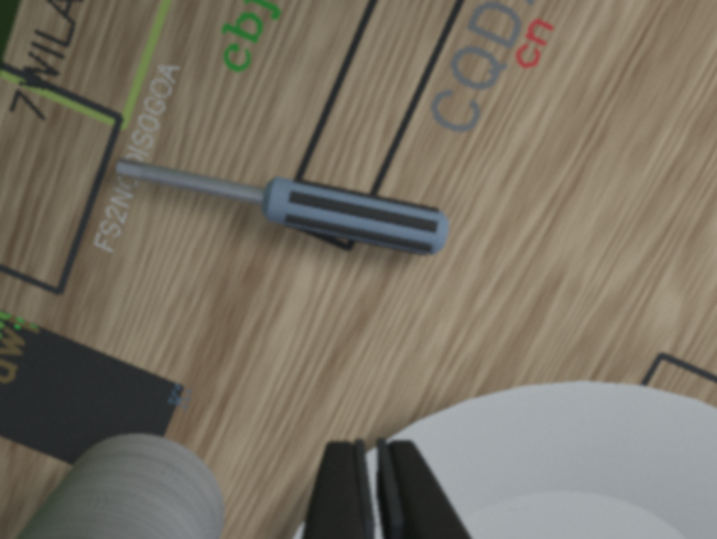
Where along the depth axis is the plate at (614, 521), counting from the camera? In meters, please. Tell me briefly. Roughly 0.31 meters from the viewpoint.
Please tell me the depth of the screwdriver at (316, 207) as seen from the camera. In meters, please. Tell me briefly. Close to 0.27 meters.
How far does the point at (584, 318) lie from the point of view of this shot? In meters, please. Tell me briefly. Somewhere near 0.30 meters.
How far does the point at (500, 432) lie from the point of view of this shot? In meters, please. Answer in a sentence. The depth is 0.29 meters.
The point at (565, 32) — depth? In meters, please. Tell me briefly. 0.27 meters or so.
What's the distance from my viewpoint to the point at (169, 292)? In meters, please. Answer in a sentence. That's 0.29 meters.
Tell me the distance from the camera to the point at (68, 517). In meters, please. Answer in a sentence. The depth is 0.24 meters.
At what distance from the camera does the point at (430, 222) appear? In meters, please. Tell me briefly. Looks like 0.27 meters.
